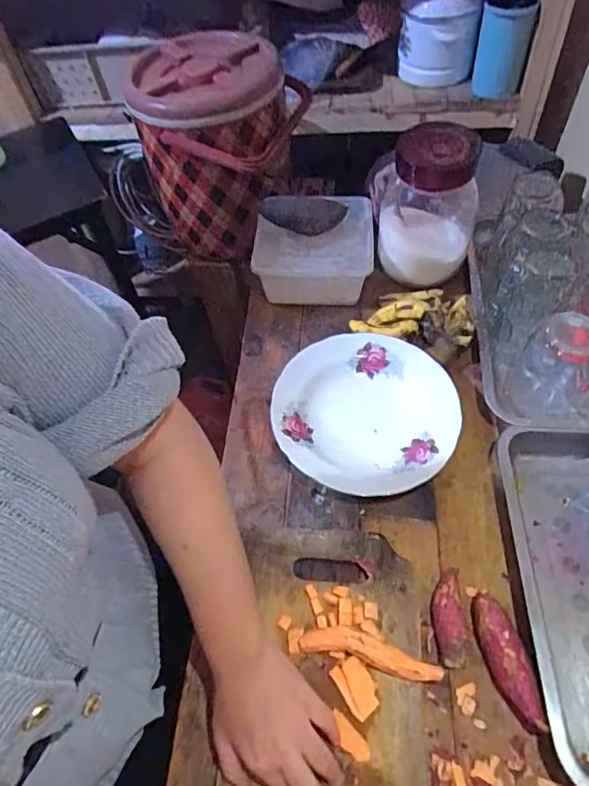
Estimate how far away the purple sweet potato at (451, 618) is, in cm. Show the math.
Opposite edges: (442, 572), (462, 666)
Real size: about 9.5 cm
Size in the image = sqrt((462 - 442)^2 + (666 - 572)^2) = 96 px
Focal length: about 490 px
Depth = focal length * real size / size in the image = 490 * 9.5 / 96 = 48.5 cm
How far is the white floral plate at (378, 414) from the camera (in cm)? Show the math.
Opposite edges: (269, 417), (463, 418)
Real size: about 23.9 cm
Size in the image = sqrt((463 - 269)^2 + (418 - 417)^2) = 194 px
Depth = focal length * real size / size in the image = 490 * 23.9 / 194 = 60.4 cm
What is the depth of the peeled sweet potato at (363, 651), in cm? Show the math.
Opposite edges: (302, 634), (444, 671)
Real size: about 13.7 cm
Size in the image = sqrt((444 - 302)^2 + (671 - 634)^2) = 147 px
Depth = focal length * real size / size in the image = 490 * 13.7 / 147 = 45.7 cm
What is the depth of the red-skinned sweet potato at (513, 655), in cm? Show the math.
Opposite edges: (478, 591), (537, 734)
Real size: about 14.4 cm
Size in the image = sqrt((537 - 478)^2 + (734 - 591)^2) = 155 px
Depth = focal length * real size / size in the image = 490 * 14.4 / 155 = 45.5 cm
